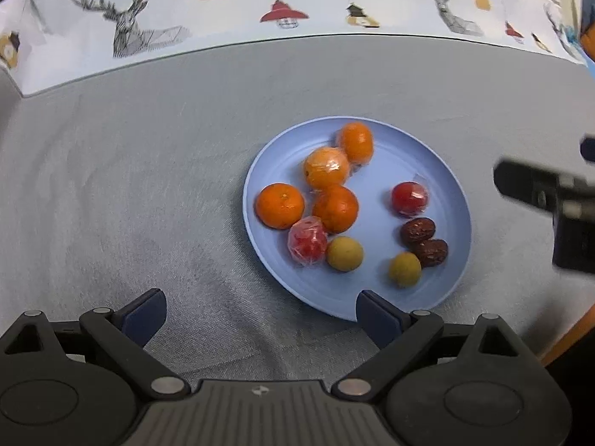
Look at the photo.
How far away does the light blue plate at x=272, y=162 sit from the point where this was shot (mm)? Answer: 280 millimeters
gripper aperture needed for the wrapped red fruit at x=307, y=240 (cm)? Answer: 3.0 centimeters
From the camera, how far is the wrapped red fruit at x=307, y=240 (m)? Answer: 0.226 meters
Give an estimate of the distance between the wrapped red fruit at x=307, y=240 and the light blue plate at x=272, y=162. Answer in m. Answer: 0.087 meters
